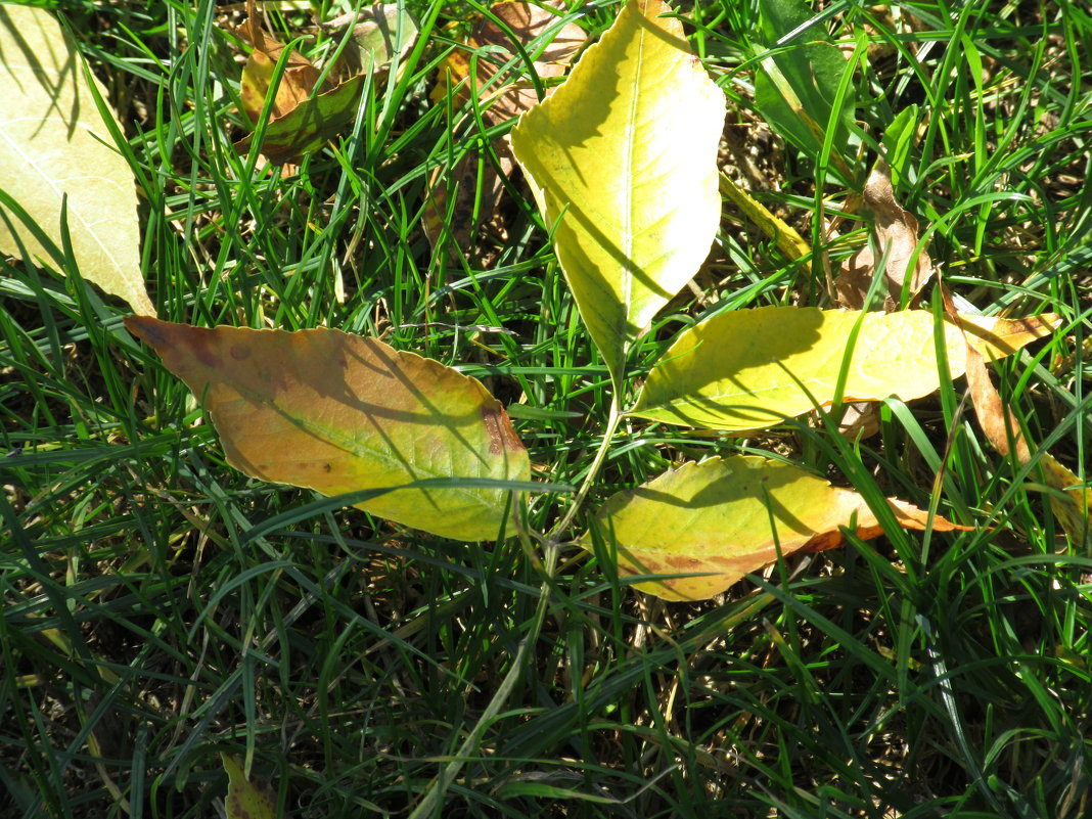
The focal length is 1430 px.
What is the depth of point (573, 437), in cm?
34.4
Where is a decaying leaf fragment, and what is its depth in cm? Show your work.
Pixel: (352, 420)
Endpoints: (126, 325), (526, 480)
Size in pixels = sqrt((526 - 126)**2 + (480 - 325)**2) = 429 px
Real size ~ 8.7 cm
Distance from the camera = focal length * real size / size in pixels = 1430 * 8.7 / 429 = 29.0 cm
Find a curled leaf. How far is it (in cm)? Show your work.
Pixel: (889, 244)
Endpoints: (884, 308), (885, 163)
Size in pixels = sqrt((885 - 884)**2 + (308 - 163)**2) = 145 px
Real size ~ 3.4 cm
Distance from the camera = focal length * real size / size in pixels = 1430 * 3.4 / 145 = 33.5 cm
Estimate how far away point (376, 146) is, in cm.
35.8
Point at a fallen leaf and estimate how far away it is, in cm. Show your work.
Pixel: (812, 363)
Endpoints: (644, 385), (1057, 320)
Size in pixels = sqrt((1057 - 644)**2 + (385 - 320)**2) = 418 px
Real size ~ 8.8 cm
Distance from the camera = focal length * real size / size in pixels = 1430 * 8.8 / 418 = 30.1 cm
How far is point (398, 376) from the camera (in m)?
0.292
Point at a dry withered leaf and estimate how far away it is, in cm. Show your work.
Pixel: (1018, 447)
Endpoints: (941, 289), (1091, 551)
Size in pixels = sqrt((1091 - 941)**2 + (551 - 289)**2) = 302 px
Real size ~ 6.6 cm
Distance from the camera = focal length * real size / size in pixels = 1430 * 6.6 / 302 = 31.3 cm
